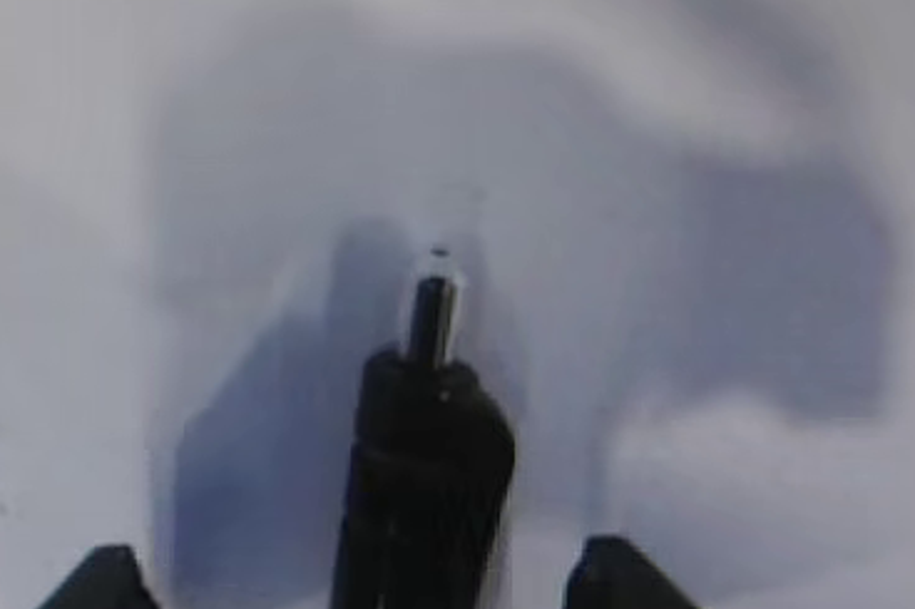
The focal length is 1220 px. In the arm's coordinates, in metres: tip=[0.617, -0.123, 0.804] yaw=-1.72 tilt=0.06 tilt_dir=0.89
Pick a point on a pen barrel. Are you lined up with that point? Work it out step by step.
Pen barrel: at (404, 595)
Going straight down, the gripper lands at: (346, 577)
Gap right in the image ≈ 0.005 m
Gap up in the image ≈ -0.002 m
Image right, in the arm's axes = (cos(yaw), sin(yaw)) = (cos(-1.72), sin(-1.72)) = (-0.149, -0.989)
Image up, in the arm's axes = (-sin(yaw), cos(yaw)) = (0.989, -0.149)
Move = gap right × image right + gap up × image up = 0.005 × (-0.149, -0.989) + (-0.002) × (0.989, -0.149) = (-0.003, -0.005) m
Goal = tip + move = (0.617, -0.123) + (-0.003, -0.005) = (0.614, -0.128) m
Distance to move = √((-0.003)² + (-0.005)²) = 0.006 m
Lined up (within 0.02 m)? 0.006 < 0.02, so yes
